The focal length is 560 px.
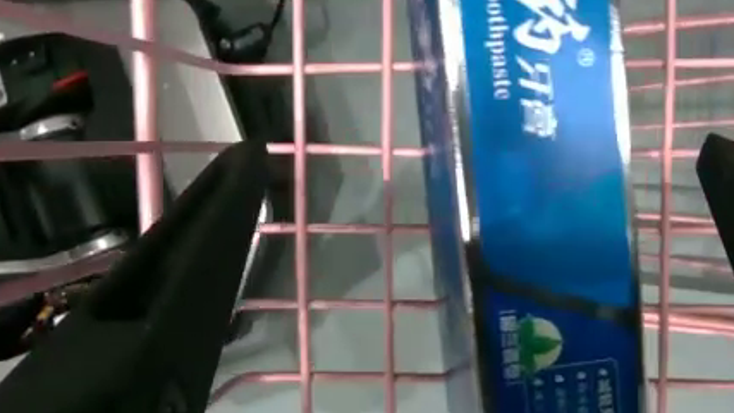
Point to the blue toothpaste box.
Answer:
(533, 210)

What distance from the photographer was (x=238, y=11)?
2.214ft

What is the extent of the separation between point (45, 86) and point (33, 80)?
1.7cm

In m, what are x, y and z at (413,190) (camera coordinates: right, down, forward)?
(0.063, -0.023, 0.798)

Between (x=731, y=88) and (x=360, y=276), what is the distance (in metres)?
0.549

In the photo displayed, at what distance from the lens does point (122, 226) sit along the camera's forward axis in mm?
713

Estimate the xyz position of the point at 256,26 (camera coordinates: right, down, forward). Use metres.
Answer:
(-0.119, -0.193, 0.617)

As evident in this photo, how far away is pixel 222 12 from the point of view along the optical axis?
66.2 centimetres

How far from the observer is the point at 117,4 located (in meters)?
0.619

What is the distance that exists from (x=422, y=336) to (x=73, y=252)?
1.543ft

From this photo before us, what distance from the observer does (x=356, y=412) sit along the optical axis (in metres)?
0.834

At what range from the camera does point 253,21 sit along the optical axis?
2.186 feet

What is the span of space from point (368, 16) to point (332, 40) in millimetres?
61

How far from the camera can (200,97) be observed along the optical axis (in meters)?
0.598

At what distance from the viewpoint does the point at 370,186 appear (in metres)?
0.806
